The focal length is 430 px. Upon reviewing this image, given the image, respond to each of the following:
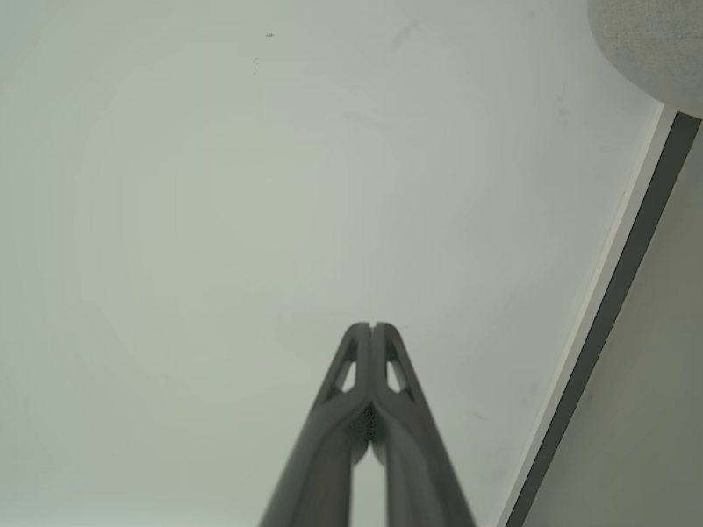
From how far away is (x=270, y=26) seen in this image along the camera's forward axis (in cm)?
54.1

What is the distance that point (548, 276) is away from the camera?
684mm

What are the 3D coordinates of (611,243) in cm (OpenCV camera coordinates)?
(40.5, -3.3, 65.3)

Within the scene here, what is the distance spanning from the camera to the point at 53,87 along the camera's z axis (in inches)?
22.23

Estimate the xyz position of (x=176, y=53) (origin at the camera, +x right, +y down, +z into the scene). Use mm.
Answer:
(-209, -252, 552)

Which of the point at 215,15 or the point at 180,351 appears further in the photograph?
the point at 180,351

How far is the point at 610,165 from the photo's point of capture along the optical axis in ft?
2.000

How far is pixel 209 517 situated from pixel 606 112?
3.571 ft

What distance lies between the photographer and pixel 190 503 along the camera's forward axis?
0.915 meters

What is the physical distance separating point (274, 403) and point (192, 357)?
17.0 cm

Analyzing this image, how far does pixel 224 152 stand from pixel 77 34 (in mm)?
204

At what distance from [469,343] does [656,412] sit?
0.302m

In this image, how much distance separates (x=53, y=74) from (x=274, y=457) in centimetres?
72.0

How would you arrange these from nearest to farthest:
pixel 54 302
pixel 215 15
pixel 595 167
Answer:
pixel 215 15 < pixel 595 167 < pixel 54 302

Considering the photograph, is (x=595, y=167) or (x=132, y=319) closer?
(x=595, y=167)

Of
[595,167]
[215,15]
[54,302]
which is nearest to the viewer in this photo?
[215,15]

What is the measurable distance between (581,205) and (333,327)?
0.430m

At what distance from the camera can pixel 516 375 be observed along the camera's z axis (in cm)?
77.2

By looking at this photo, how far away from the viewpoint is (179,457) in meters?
0.850

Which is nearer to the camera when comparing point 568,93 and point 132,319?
point 568,93

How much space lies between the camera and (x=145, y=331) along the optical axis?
72.1 cm

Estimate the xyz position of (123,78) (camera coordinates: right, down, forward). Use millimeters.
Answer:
(-279, -226, 563)

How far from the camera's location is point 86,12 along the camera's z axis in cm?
53.2
